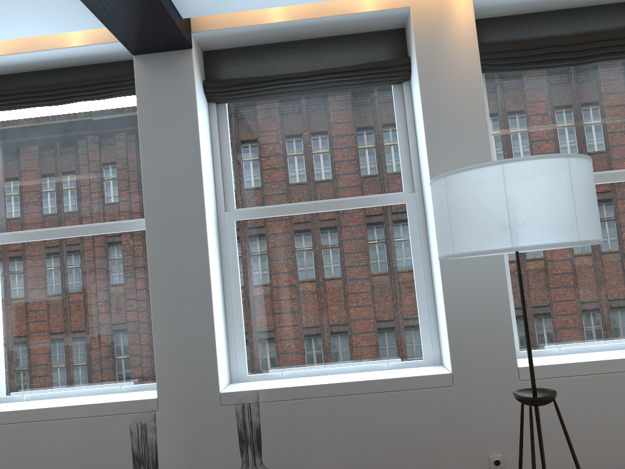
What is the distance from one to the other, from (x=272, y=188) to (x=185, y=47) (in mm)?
1085

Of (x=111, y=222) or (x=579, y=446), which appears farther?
(x=111, y=222)

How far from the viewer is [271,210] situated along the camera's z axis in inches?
148

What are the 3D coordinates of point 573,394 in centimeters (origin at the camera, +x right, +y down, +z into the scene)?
(157, 96, 325)

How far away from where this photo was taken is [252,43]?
12.4 feet

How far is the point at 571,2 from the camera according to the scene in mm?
3628

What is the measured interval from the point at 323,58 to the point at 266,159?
2.62ft

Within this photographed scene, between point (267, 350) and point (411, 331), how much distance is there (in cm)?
99

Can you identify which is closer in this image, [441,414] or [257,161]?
[441,414]

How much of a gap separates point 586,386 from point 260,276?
2149 mm

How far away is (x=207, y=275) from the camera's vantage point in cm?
342

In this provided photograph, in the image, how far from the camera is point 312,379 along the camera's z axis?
3.51 metres

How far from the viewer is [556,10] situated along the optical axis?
3713 mm

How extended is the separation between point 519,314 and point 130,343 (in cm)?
266

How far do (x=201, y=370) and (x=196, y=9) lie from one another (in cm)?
220

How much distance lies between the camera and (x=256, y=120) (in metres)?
3.86

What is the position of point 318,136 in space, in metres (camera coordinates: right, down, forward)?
(0.05, -0.69, 3.83)

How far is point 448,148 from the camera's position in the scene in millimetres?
3398

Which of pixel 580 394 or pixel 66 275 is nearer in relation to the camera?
pixel 580 394

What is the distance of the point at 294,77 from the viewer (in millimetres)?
3678

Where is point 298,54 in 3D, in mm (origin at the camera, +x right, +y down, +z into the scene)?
(-96, -1263, 3790)
